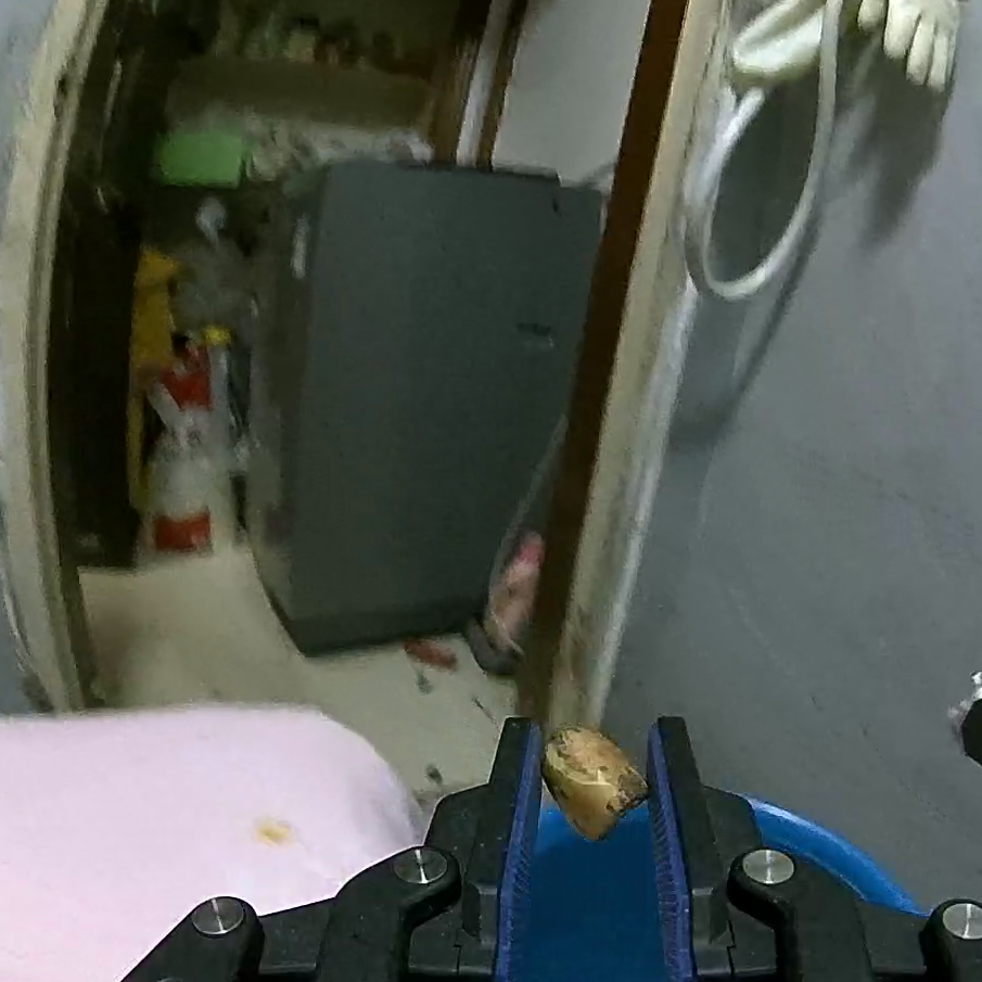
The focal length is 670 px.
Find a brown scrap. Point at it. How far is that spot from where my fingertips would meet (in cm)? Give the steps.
Where the fingertips would meet: at (585, 742), depth ~ 13.1 cm
Brown scrap: at (594, 779), depth ~ 11.4 cm
Ahead = object depth - fingertip depth = 11.4 - 13.1 = -1.7 cm
Right of the fingertips ~ 0.2 cm
Down from the fingertips ~ 0.3 cm
Straight-line distance = sqrt(ahead**2 + right**2 + down**2) = sqrt((-1.7)**2 + 0.2**2 + 0.3**2) = 1.7 cm
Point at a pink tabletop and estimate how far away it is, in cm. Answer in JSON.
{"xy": [41, 834], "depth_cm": 16.4}
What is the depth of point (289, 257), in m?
0.95
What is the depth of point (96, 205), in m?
0.90
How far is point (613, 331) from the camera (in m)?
0.81
